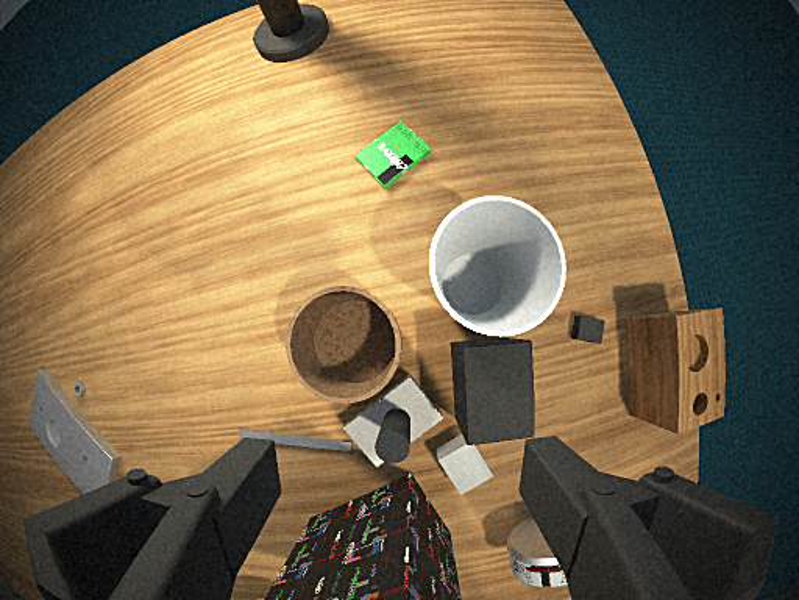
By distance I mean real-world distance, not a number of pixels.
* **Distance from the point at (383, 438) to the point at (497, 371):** 0.085 m
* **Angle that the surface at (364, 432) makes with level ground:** 0 degrees
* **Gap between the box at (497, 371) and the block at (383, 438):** 0.011 m
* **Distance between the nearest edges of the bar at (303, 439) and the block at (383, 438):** 0.008 m
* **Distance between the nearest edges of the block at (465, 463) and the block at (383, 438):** 0.023 m
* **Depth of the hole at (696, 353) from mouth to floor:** 0.010 m
